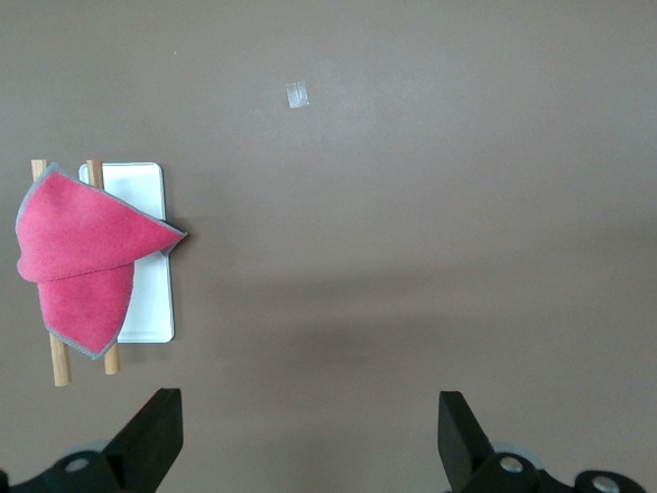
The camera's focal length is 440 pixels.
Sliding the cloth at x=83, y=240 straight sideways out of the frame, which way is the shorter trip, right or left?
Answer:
Left.
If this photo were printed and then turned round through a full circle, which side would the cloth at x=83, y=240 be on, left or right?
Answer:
Left.
